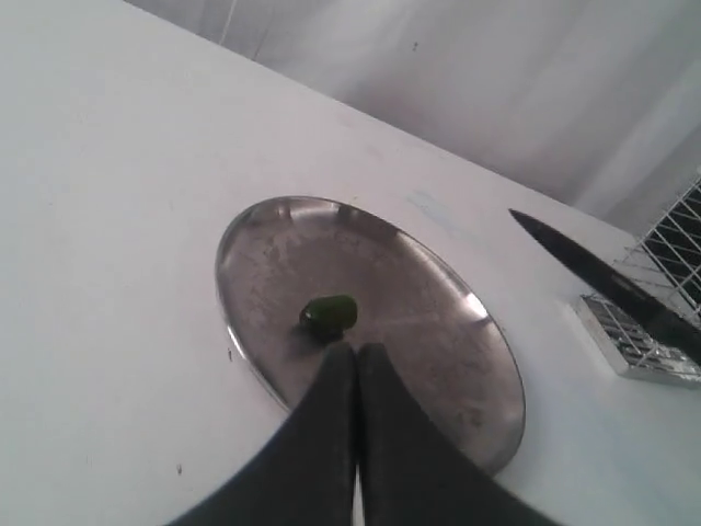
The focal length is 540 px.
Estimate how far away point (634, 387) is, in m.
0.545
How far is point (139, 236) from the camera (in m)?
0.344
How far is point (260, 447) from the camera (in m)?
0.274
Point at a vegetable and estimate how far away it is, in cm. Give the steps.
Pixel: (330, 313)
Edge pixels: (326, 297), (331, 339)
Apparent size = sqrt((331 - 326)**2 + (339 - 297)**2) = 42 px
True size ~ 3.0 cm
Depth = focal length * true size / apparent size = 540 * 3.0 / 42 = 38.6 cm
